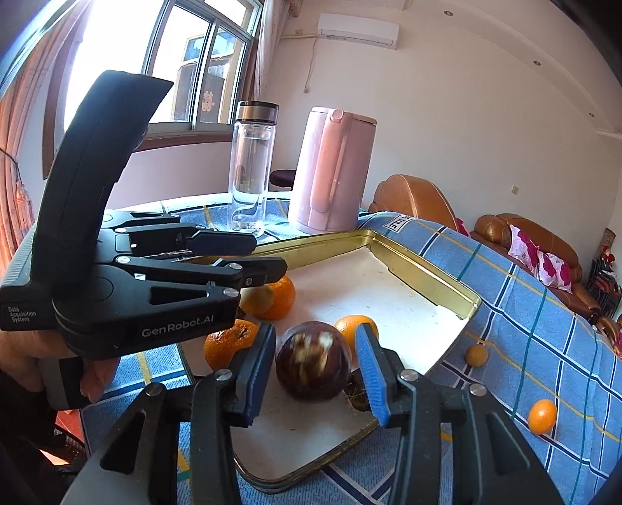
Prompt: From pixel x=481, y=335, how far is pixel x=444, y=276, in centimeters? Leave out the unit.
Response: 9.6

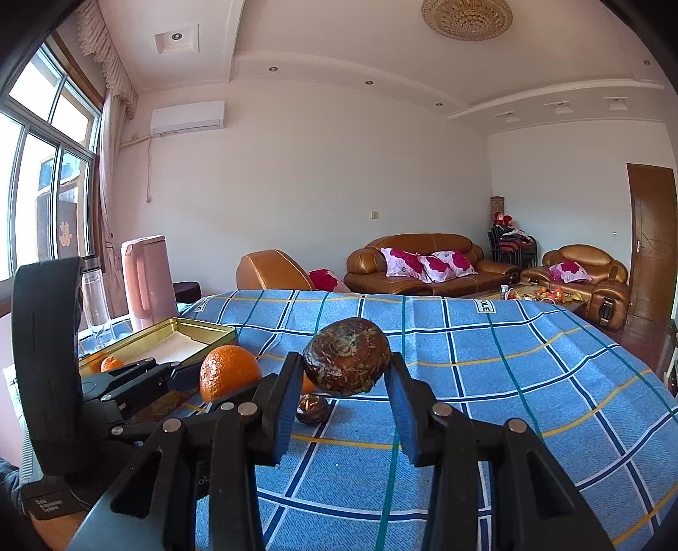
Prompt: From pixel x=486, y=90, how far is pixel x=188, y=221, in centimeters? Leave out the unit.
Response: 399.1

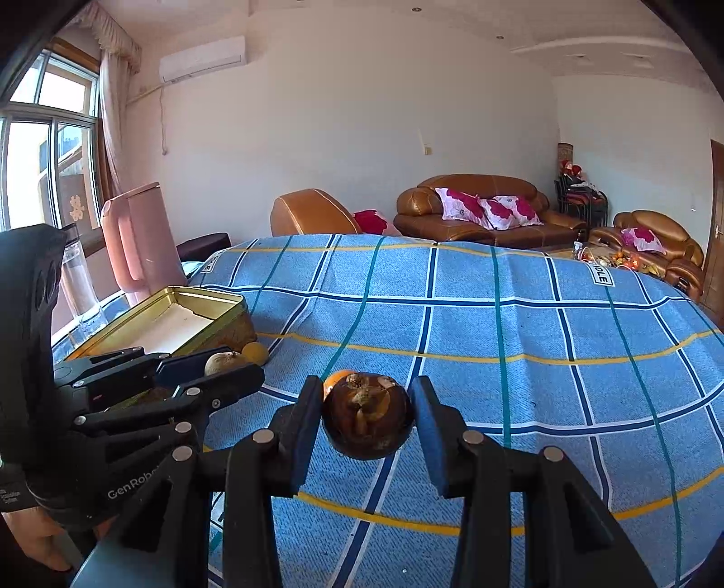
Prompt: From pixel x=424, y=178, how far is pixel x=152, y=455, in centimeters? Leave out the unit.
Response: 297.5

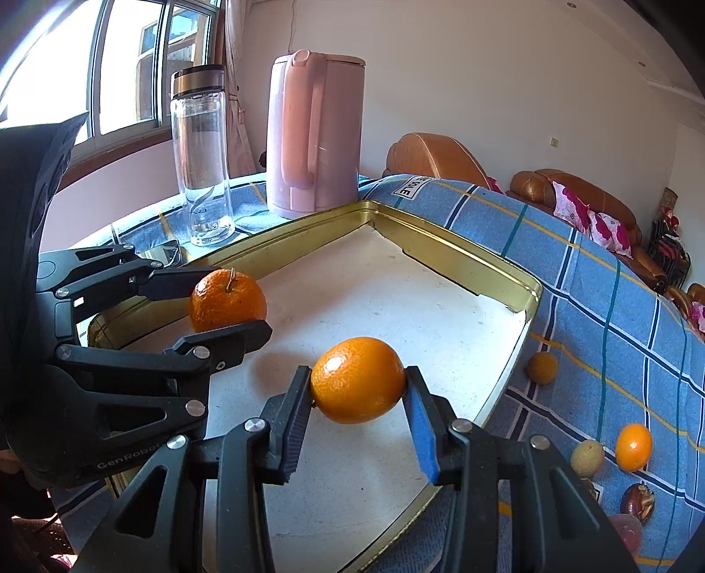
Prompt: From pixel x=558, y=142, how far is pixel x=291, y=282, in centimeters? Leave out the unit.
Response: 297.2

